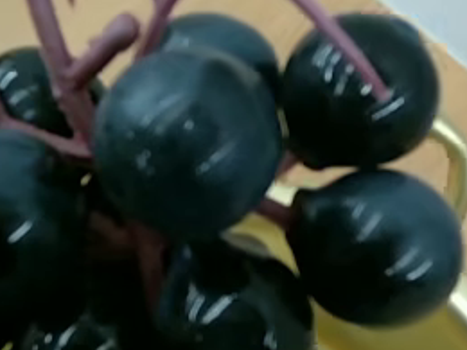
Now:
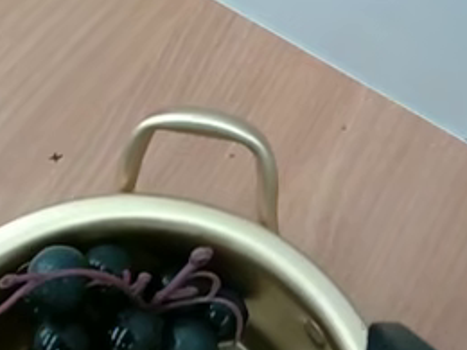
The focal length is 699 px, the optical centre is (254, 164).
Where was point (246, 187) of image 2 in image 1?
hidden
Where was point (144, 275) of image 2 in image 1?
moved
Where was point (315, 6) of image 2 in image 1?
out of view
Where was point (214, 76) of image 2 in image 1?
hidden
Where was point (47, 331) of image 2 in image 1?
moved
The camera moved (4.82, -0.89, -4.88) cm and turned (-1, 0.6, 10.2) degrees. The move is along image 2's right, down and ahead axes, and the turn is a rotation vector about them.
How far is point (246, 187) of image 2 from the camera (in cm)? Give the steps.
Same point in image 1: hidden, so can't triangulate
Depth ~ 31.8 cm
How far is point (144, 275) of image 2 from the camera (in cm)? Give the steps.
Same point in image 1: it moved, so can't triangulate
Depth ~ 22.5 cm
